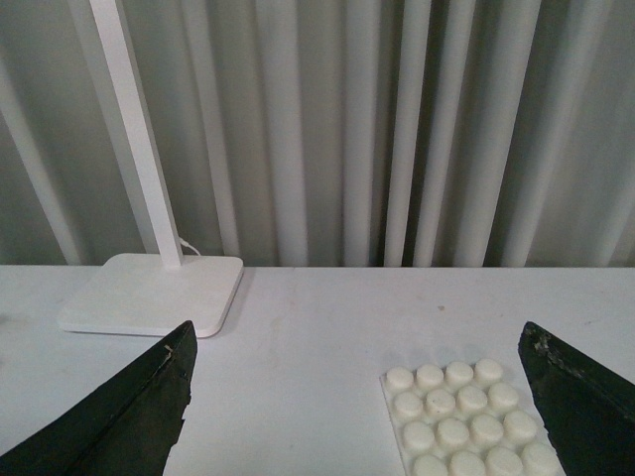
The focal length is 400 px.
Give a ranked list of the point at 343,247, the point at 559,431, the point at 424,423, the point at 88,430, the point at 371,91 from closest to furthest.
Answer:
1. the point at 88,430
2. the point at 559,431
3. the point at 424,423
4. the point at 371,91
5. the point at 343,247

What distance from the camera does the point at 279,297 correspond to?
0.547 meters

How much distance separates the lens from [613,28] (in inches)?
18.49

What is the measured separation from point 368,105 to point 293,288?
269mm

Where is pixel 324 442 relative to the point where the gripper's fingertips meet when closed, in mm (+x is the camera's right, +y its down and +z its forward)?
(-1, 160, 258)

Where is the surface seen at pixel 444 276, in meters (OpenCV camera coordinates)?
(0.190, 0.050, 0.591)

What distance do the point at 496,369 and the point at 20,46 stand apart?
702 mm

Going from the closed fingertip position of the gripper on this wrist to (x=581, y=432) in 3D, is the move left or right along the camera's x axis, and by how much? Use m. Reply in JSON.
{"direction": "right", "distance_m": 0.046}

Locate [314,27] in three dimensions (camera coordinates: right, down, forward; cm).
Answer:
(-0.5, -26.7, 48.6)

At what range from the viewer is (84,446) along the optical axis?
60mm

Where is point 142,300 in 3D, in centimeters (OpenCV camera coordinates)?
(-23.0, 7.6, 51.5)

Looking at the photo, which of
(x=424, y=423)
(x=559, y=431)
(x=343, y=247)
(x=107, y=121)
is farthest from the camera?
(x=343, y=247)

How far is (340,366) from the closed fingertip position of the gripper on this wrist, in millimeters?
356

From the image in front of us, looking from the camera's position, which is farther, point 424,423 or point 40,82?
point 40,82

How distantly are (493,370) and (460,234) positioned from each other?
0.242 m

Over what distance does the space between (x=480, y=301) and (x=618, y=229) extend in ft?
0.817

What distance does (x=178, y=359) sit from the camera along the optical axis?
0.285 ft

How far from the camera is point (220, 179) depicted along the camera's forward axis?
1.891 ft

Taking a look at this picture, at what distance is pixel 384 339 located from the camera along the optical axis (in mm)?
474

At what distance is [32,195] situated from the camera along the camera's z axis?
61.2 cm

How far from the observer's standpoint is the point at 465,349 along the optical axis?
0.459m

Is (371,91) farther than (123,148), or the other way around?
(123,148)

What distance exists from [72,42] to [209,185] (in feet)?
0.824

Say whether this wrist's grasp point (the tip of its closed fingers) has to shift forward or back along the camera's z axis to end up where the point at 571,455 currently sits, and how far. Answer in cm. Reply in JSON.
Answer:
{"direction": "back", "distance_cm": 1.8}

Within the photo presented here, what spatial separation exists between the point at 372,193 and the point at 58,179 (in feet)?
1.559

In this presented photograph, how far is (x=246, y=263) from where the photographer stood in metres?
0.677

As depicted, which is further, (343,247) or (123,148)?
(343,247)
